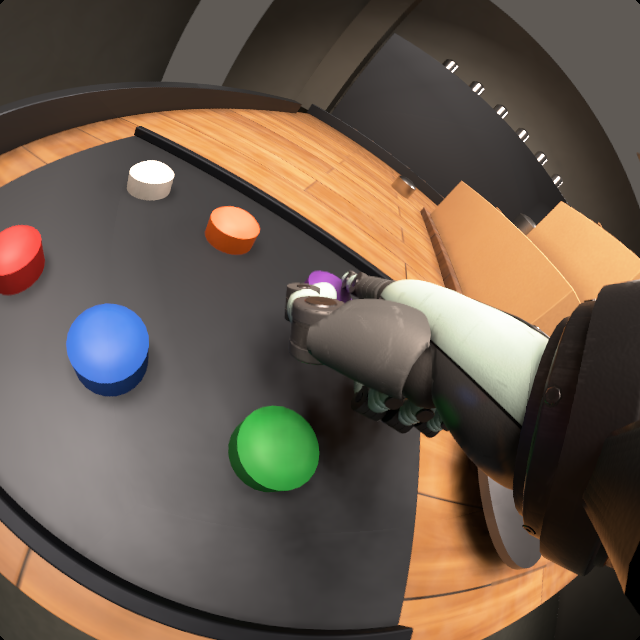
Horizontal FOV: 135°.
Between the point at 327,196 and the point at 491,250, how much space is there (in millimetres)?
357

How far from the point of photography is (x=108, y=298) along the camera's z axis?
116 mm

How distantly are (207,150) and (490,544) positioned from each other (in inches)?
26.81

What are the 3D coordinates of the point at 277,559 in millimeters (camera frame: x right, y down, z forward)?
(-19, 108, 87)

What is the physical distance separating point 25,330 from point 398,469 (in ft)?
0.756

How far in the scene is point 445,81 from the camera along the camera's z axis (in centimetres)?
107.4

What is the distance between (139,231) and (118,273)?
42 mm

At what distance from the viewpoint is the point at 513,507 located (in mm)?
170

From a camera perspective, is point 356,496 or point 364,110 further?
point 364,110

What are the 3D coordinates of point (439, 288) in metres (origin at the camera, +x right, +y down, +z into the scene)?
(0.043, -0.011, 0.092)

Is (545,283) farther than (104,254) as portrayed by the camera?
Yes

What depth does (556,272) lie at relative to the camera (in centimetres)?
29.5

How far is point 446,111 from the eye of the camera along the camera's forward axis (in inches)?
47.53

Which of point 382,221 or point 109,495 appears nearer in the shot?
point 109,495

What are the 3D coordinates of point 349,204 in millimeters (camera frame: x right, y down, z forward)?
(61, -239, 524)

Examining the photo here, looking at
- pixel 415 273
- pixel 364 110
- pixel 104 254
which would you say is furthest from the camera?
pixel 364 110

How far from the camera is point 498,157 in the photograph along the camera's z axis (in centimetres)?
128.8

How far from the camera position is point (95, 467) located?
71 mm

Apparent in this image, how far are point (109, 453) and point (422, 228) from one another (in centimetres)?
89.0

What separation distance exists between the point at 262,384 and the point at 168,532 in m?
0.091

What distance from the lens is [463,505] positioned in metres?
0.211

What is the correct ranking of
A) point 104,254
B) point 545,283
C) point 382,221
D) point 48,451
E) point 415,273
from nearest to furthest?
point 48,451 → point 104,254 → point 545,283 → point 415,273 → point 382,221

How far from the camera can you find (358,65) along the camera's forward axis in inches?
47.72
